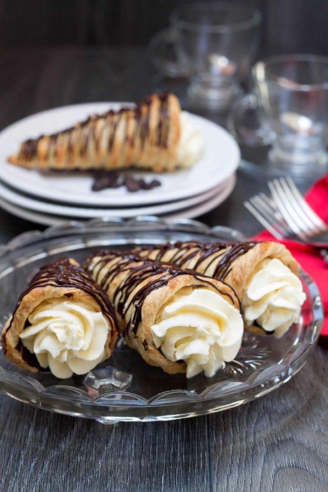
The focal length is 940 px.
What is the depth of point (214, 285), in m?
0.47
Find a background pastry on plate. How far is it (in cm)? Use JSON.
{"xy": [120, 140], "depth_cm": 66.5}
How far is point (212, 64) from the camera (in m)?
0.84
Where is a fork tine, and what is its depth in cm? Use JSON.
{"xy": [284, 207], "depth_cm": 61.6}
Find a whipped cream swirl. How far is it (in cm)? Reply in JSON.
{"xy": [198, 330], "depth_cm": 45.8}
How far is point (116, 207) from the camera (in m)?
0.62
